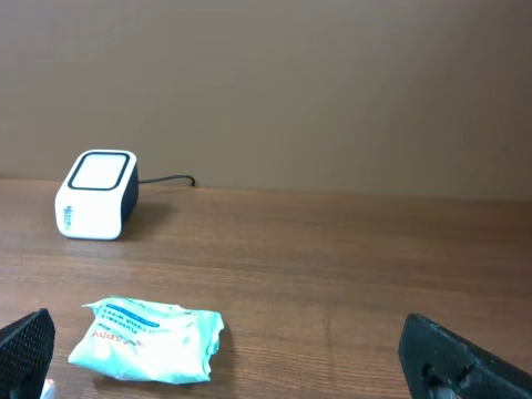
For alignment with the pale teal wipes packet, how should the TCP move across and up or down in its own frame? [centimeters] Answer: left: 6.3, then down: 15.2
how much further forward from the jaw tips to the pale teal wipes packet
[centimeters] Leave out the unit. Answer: 14.3
